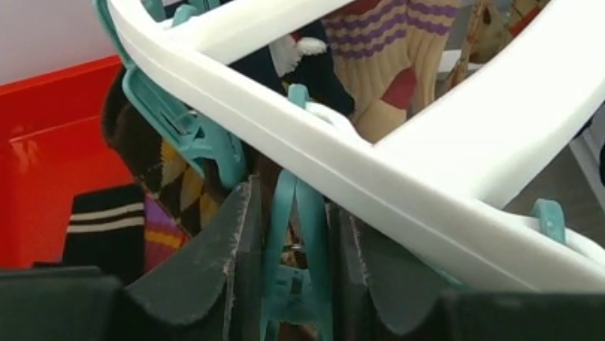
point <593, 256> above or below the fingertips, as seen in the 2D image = below
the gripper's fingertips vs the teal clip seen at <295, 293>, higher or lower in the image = higher
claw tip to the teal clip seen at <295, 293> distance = 0.025 metres
